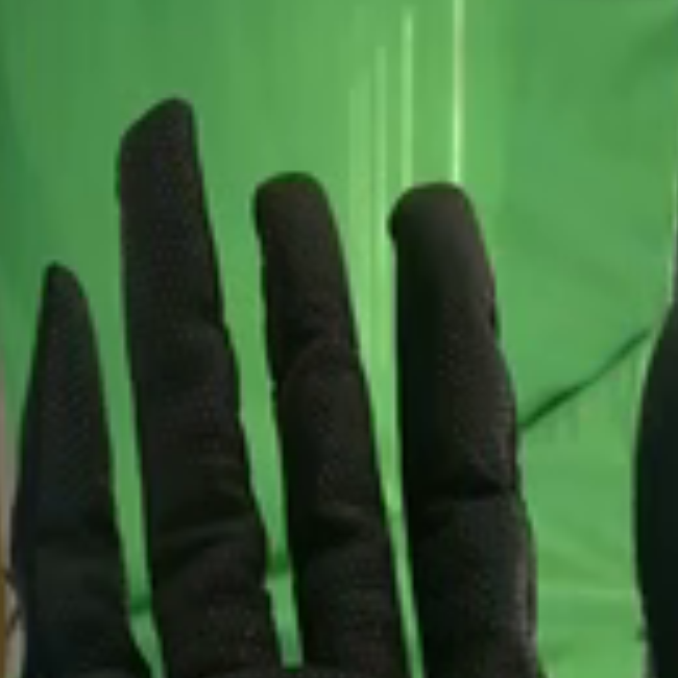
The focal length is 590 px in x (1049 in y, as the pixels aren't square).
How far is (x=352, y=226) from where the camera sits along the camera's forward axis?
49.27 inches

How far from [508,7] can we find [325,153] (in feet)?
1.31

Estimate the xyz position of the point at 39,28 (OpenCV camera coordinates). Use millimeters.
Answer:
(-608, -353, 1172)

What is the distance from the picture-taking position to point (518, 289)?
1.33m

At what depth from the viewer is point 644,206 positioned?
1338mm

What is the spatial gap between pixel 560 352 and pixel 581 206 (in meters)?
0.18

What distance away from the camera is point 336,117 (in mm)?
1236

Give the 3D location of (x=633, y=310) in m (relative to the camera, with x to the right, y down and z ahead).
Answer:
(0.649, -0.033, 1.363)

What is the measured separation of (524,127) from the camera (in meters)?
1.27

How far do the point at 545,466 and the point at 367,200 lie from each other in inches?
20.95

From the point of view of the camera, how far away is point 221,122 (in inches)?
48.19

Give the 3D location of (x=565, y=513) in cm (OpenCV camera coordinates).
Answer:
(51.2, 22.6, 136.8)

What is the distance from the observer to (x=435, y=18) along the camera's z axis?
1233 mm

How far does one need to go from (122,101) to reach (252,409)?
449mm

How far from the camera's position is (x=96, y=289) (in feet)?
4.08

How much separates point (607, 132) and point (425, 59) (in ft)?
1.31

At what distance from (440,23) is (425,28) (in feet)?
0.10

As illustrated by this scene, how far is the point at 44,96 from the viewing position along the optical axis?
1193 millimetres
